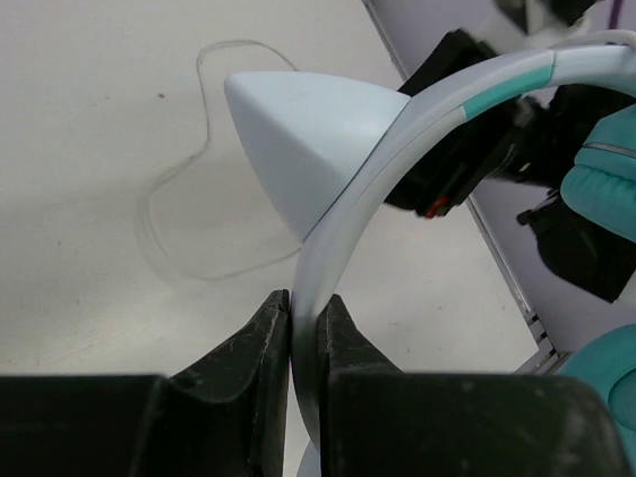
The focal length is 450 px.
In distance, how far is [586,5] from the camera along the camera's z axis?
0.225 metres

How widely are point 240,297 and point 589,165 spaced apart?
370 millimetres

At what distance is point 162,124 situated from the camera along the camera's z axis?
47.8 cm

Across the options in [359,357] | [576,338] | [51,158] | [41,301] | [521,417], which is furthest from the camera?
[576,338]

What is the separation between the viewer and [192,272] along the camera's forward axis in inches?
17.30

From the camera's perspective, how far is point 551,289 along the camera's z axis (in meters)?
0.683

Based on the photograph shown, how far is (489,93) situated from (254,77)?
63mm

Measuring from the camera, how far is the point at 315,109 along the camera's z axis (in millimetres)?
118

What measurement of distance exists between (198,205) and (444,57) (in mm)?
294

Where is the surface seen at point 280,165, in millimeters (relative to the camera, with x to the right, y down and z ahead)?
(-10, -20, 125)

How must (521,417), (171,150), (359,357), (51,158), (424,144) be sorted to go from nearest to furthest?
(521,417)
(359,357)
(424,144)
(51,158)
(171,150)

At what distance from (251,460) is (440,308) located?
548 mm

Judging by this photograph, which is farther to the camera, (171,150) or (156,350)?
(171,150)

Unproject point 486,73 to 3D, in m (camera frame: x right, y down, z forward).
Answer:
(0.042, -0.041, 0.110)

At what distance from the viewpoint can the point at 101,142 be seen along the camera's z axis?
1.440 ft

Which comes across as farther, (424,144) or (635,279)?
(635,279)

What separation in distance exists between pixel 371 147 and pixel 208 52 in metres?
0.494

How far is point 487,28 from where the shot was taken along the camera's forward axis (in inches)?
10.34

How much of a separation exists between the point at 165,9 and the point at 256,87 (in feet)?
1.619

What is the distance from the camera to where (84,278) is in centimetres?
39.0

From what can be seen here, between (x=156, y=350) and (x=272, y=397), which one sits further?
(x=156, y=350)

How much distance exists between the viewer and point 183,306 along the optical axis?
1.390ft

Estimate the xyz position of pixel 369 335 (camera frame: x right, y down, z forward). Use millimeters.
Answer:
(60, 114, 515)
